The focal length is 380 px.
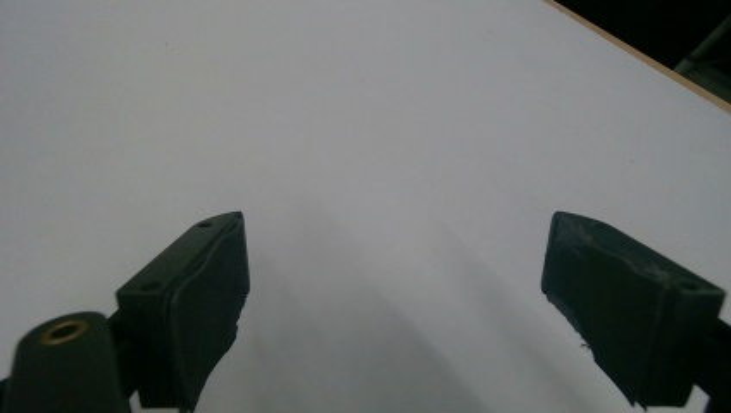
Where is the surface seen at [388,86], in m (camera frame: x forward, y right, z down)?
(0.211, 0.013, -0.067)

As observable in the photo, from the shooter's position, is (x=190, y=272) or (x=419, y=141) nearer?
(x=190, y=272)

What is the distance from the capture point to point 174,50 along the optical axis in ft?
0.61

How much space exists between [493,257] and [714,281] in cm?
11.4

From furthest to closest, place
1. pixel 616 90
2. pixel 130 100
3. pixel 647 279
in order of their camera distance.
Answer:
pixel 616 90 → pixel 130 100 → pixel 647 279

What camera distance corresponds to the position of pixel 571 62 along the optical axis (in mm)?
295

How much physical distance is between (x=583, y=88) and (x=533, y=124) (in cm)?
8.4

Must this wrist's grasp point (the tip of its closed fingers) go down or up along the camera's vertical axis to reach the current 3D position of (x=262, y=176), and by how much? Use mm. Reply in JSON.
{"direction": "up", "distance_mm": 18}

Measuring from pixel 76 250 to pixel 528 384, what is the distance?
14.8 centimetres

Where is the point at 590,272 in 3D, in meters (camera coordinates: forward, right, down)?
(0.079, 0.048, 0.014)

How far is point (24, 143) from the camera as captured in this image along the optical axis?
133mm

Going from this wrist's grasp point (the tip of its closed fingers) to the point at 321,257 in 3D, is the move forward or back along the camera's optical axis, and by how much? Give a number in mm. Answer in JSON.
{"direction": "forward", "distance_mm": 20}

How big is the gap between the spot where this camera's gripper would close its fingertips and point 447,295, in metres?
0.04

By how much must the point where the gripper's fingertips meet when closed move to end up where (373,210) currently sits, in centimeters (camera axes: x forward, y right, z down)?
(3.9, -0.5, -0.5)

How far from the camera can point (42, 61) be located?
0.16 meters

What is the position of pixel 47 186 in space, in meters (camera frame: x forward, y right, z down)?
(0.125, -0.106, -0.007)

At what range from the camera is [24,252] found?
110mm

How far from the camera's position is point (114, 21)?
0.19m

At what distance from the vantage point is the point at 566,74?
0.28 metres

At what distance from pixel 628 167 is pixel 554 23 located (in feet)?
0.64

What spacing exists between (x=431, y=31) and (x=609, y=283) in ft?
0.79

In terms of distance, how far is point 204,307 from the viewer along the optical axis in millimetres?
69

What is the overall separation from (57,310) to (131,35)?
14.4 centimetres

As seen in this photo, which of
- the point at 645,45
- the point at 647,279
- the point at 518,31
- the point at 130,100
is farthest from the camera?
the point at 645,45

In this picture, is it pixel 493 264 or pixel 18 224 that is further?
pixel 493 264

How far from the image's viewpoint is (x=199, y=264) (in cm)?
6.9
